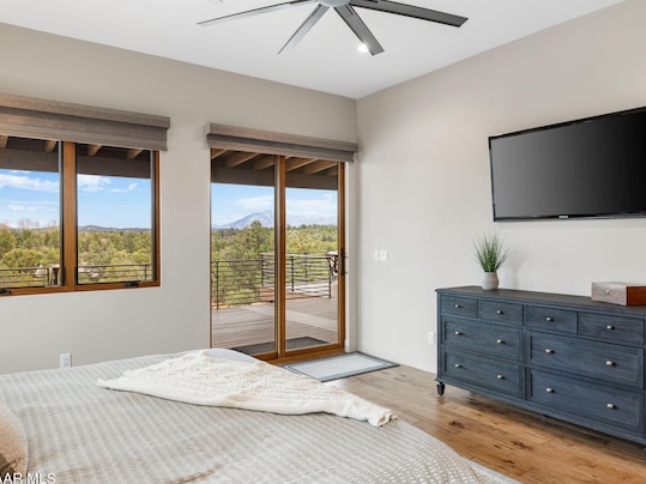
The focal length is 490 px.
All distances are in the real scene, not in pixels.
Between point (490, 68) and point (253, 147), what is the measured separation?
2178mm

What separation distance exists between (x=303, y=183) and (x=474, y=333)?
7.80 ft

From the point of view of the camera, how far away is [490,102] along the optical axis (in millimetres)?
4001

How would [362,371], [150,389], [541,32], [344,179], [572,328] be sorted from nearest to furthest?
[150,389]
[572,328]
[541,32]
[362,371]
[344,179]

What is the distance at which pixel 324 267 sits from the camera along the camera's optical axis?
5.25 m

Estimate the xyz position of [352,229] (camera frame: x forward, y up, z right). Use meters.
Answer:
(5.33, 0.14, 0.33)

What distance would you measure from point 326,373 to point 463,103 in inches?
106

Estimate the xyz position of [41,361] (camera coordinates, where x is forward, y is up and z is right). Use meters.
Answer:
(3.59, -0.88, -2.09)

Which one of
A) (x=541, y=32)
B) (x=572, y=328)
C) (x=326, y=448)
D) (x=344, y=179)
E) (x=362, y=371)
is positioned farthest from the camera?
(x=344, y=179)

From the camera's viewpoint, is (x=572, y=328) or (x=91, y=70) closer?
(x=572, y=328)

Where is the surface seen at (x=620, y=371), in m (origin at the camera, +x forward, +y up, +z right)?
(2.76, -0.74, 1.68)

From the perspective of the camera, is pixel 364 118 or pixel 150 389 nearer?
pixel 150 389

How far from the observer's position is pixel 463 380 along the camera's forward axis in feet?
12.1

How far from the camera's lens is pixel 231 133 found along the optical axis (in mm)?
4422

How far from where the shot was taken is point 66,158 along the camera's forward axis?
3734mm

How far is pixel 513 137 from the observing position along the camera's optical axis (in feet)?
12.2

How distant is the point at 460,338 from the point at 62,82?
11.8ft

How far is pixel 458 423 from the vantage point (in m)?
3.30

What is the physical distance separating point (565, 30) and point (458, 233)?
1.71 metres

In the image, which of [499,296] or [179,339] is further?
[179,339]

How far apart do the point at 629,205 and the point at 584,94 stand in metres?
0.85

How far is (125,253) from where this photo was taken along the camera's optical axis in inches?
158

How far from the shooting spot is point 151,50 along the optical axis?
158 inches
